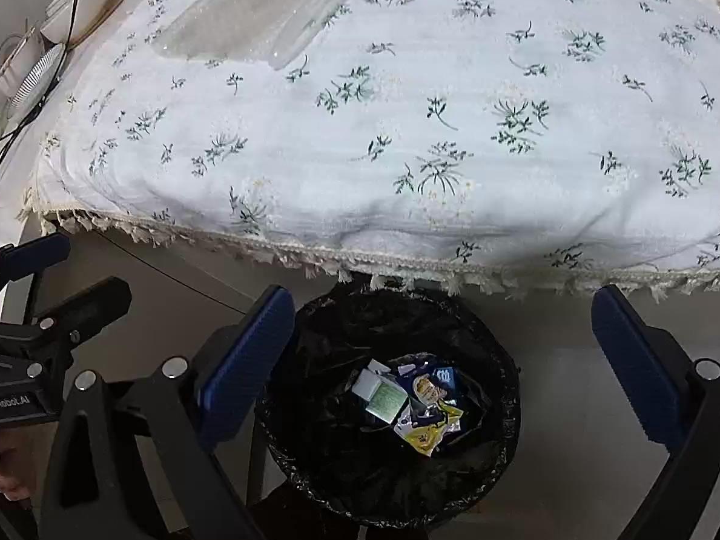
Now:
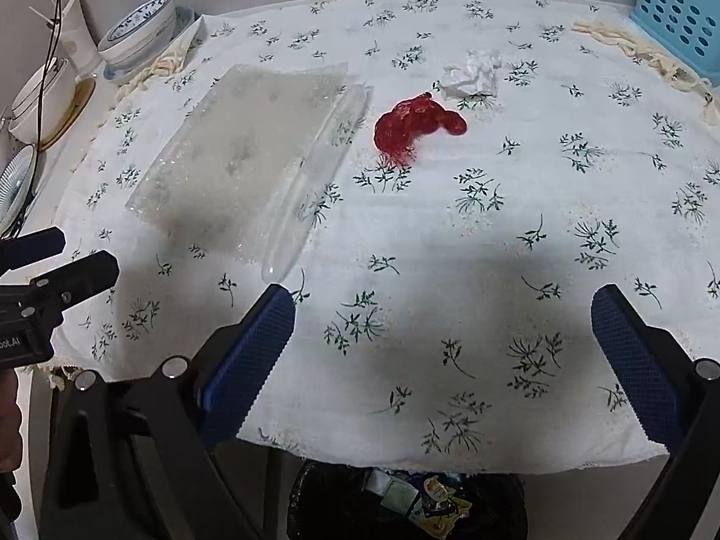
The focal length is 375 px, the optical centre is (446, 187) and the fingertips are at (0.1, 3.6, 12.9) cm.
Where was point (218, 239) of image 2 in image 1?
[233, 51]
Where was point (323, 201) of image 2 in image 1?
[333, 14]
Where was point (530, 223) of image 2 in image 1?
[519, 26]
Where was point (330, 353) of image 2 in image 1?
[318, 114]
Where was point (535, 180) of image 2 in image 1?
[526, 3]
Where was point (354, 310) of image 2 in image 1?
[348, 79]
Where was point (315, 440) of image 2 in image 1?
[285, 192]
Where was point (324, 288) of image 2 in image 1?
[324, 66]
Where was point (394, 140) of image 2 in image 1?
out of view
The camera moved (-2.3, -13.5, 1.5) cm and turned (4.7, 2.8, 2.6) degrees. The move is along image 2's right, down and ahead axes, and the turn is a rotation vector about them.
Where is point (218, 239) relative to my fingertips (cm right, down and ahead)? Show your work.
Match in image 1: (233, 51)
Lens distortion: too large to triangulate
Depth by eye ~ 27.0 cm
Right of the camera ~ -19.2 cm
Down from the camera ~ 4.3 cm
Offset = (right, down, depth) - fingertips = (-19.2, 4.3, 27.0) - (0.1, 3.6, 12.9) = (-19.3, 0.7, 14.1) cm
Would closing now pinch that exact spot? no
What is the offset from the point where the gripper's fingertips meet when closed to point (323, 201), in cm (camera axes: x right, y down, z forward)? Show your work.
Match in image 1: (333, 14)
Lens distortion: too large to triangulate
Depth by eye ~ 28.8 cm
Right of the camera ~ -9.9 cm
Down from the camera ~ 1.1 cm
Offset = (right, down, depth) - fingertips = (-9.9, 1.1, 28.8) - (0.1, 3.6, 12.9) = (-10.0, -2.5, 15.9) cm
Would closing now pinch that exact spot? no
